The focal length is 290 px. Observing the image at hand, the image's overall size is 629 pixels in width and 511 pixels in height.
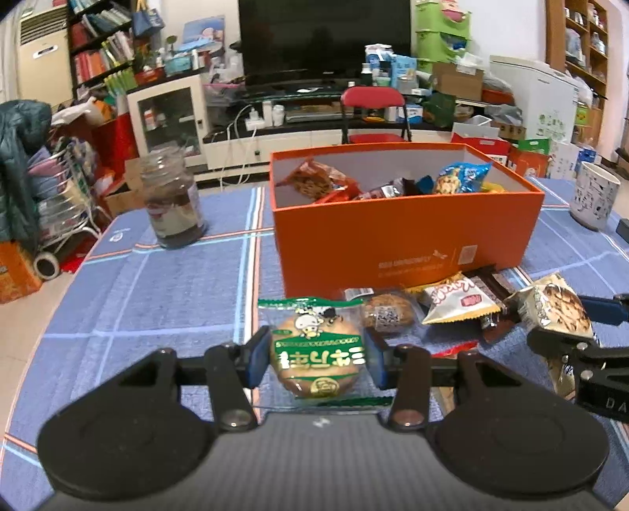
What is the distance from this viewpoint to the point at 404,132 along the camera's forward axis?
129.6cm

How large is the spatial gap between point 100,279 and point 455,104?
5.473 feet

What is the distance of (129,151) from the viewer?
1.369 metres

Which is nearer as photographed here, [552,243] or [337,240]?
[337,240]

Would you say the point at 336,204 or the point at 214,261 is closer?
the point at 336,204

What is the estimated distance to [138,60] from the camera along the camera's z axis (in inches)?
48.62

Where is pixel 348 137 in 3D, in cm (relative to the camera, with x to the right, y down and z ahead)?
(11.1, -56.5, 125.6)

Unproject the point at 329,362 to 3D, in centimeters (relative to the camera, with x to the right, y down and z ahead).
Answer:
(0.2, 4.6, 12.7)

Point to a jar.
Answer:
[173, 204]

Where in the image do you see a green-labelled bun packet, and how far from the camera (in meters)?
(317, 354), 0.130 meters

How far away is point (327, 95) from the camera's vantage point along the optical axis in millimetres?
1392

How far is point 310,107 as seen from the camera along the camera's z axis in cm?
149.6

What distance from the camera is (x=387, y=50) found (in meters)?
1.356

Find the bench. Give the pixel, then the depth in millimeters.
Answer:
[157, 283], 315 millimeters

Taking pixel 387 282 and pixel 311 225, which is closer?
pixel 311 225

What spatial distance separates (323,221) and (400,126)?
1.435m

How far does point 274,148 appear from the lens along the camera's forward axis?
1.435 meters

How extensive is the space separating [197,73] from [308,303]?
1.663 metres

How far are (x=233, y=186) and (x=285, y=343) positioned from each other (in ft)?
5.030

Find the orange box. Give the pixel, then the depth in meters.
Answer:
(405, 236), 0.247 meters

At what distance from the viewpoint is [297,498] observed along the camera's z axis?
40 mm
